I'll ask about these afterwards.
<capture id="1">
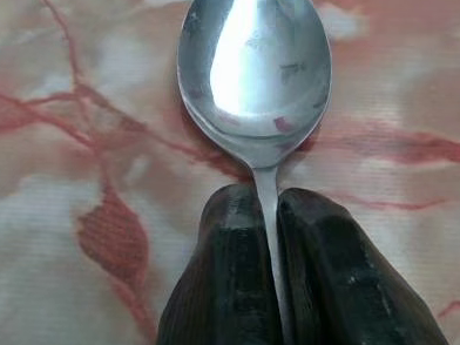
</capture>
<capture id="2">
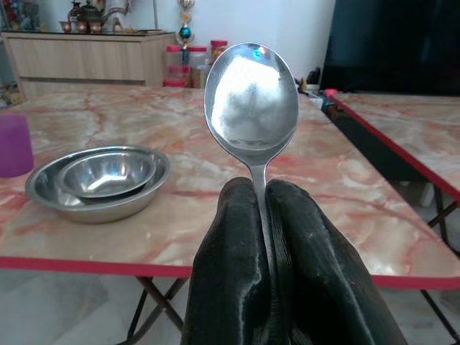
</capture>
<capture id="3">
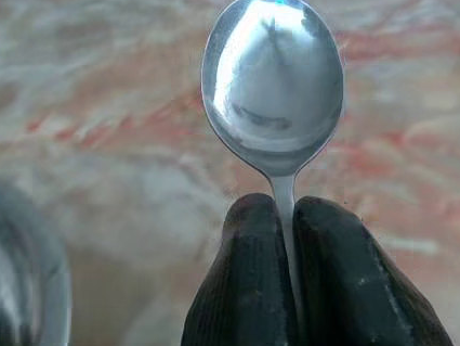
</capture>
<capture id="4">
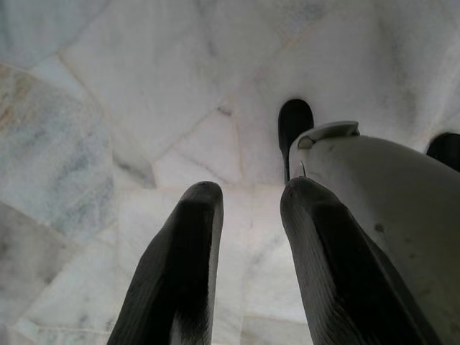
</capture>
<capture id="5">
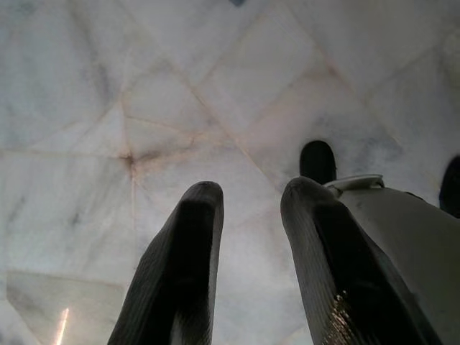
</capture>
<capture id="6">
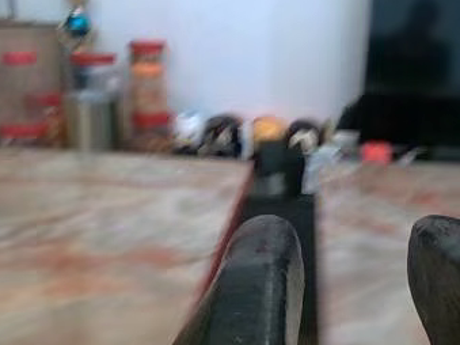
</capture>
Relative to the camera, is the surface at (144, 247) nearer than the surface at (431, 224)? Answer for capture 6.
No
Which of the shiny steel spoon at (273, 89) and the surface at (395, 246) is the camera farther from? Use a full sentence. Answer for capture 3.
When the shiny steel spoon at (273, 89) and the surface at (395, 246) are compared by camera distance, the farther is the surface at (395, 246).
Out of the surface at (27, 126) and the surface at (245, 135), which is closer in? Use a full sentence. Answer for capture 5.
Of the surface at (27, 126) and the surface at (245, 135), nearest the camera position is the surface at (245, 135).
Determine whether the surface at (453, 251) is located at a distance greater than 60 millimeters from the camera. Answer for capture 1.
Yes
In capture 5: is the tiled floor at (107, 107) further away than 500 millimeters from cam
Yes
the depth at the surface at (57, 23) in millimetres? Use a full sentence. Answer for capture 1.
Along the camera's viewing axis, the surface at (57, 23) is 149 millimeters out.
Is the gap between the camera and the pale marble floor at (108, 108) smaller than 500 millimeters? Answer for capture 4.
No
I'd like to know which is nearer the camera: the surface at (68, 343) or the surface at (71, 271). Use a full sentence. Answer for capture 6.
Comparing the surface at (68, 343) with the surface at (71, 271), the nearer to the camera is the surface at (68, 343).
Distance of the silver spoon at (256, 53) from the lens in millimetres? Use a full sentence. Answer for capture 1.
The distance from the camera to the silver spoon at (256, 53) comes out to 130 millimeters.
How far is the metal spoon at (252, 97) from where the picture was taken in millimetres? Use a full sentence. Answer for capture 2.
From where the picture was taken, the metal spoon at (252, 97) is about 129 millimeters away.
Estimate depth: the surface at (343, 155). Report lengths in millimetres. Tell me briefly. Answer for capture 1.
The surface at (343, 155) sits 118 millimeters from the camera.
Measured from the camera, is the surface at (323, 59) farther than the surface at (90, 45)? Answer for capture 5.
No
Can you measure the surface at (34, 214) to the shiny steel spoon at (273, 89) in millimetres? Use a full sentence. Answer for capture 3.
The estimated distance from the shiny steel spoon at (273, 89) to the surface at (34, 214) is 94 millimeters.
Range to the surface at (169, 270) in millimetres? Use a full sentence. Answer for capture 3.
The surface at (169, 270) has a depth from the camera of 191 millimeters.
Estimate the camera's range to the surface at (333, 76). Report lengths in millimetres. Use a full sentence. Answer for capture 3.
The camera sees the surface at (333, 76) at a depth of 130 millimeters.
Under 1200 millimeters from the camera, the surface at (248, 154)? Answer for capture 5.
Yes
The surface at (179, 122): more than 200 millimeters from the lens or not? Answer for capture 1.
No
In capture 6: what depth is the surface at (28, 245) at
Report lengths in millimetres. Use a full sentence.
Judging by eye, the surface at (28, 245) is 552 millimeters from the camera.
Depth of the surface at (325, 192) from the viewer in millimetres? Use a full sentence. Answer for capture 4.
In camera coordinates, the surface at (325, 192) has a depth of 83 millimeters.
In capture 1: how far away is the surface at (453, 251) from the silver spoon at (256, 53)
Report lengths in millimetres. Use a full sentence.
The direct distance between the silver spoon at (256, 53) and the surface at (453, 251) works out to 70 millimeters.
